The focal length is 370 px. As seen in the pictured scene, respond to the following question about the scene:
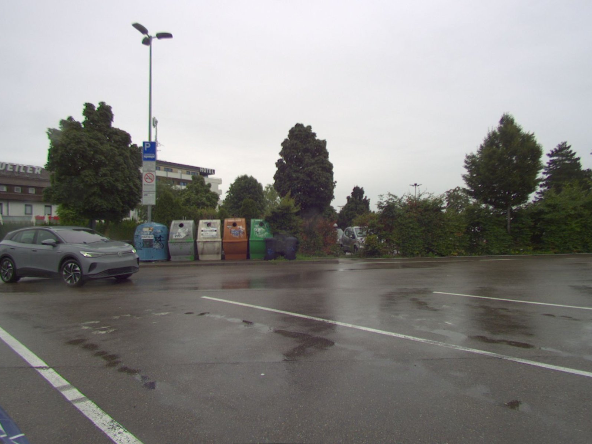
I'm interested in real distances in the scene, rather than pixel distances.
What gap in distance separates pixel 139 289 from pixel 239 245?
439 cm

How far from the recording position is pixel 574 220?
17738 mm

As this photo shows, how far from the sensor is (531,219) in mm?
18149

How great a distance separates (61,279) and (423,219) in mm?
14225

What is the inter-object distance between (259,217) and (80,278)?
9069mm

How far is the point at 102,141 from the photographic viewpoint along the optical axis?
17.5 meters

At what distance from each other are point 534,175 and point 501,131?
97.3 inches

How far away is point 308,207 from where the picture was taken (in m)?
19.7

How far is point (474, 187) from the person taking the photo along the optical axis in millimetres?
18306

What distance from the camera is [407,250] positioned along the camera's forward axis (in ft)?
55.6

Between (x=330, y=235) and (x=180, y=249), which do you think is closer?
(x=180, y=249)

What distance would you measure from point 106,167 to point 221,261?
284 inches

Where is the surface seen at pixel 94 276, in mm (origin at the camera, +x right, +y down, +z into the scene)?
(-5370, 1405, 9576)

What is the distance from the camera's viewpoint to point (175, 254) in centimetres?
1494

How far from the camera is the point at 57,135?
17129 millimetres

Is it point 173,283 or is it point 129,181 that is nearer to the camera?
point 173,283

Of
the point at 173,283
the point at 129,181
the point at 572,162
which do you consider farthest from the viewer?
the point at 572,162

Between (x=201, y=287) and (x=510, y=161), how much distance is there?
14906 millimetres

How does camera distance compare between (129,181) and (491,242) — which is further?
(129,181)

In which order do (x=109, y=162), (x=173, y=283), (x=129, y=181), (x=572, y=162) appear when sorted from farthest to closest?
1. (x=572, y=162)
2. (x=129, y=181)
3. (x=109, y=162)
4. (x=173, y=283)

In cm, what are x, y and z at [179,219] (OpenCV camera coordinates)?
(-541, -12, 1691)

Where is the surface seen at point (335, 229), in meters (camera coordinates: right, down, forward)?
(1.89, 0.35, 17.75)

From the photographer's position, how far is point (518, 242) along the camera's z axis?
700 inches
